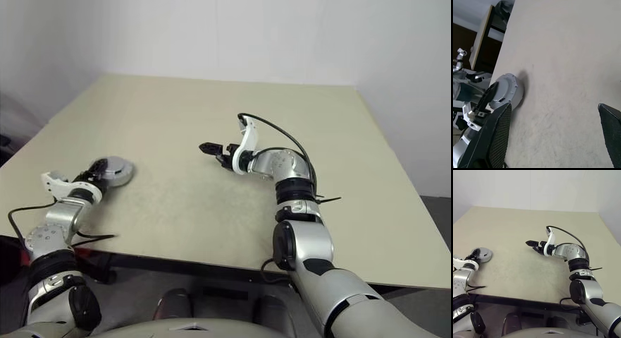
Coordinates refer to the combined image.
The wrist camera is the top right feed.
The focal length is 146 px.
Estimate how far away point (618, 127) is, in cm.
7.7
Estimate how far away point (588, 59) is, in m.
0.211
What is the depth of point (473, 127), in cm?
32.1
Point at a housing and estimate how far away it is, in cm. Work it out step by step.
Location: (508, 90)
Edge pixels: (497, 90), (522, 98)
Apparent span = √((522 - 497)² + (98 - 90)²) = 26 px
Actual span ≈ 6.0 cm
Distance from the camera = focal length × actual span / apparent span = 146 × 6.0 / 26 = 33.7 cm
